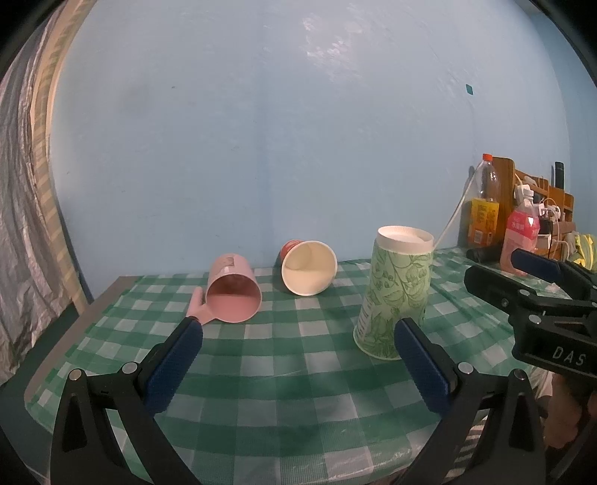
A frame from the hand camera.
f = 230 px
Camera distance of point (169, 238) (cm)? I'd estimate 41.6 centimetres.
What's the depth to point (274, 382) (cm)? Maybe 20.0 centimetres.
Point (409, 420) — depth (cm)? About 14.1 centimetres.
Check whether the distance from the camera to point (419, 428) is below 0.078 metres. no
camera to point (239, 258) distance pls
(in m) 0.338 metres or so.
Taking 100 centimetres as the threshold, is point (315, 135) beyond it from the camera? no
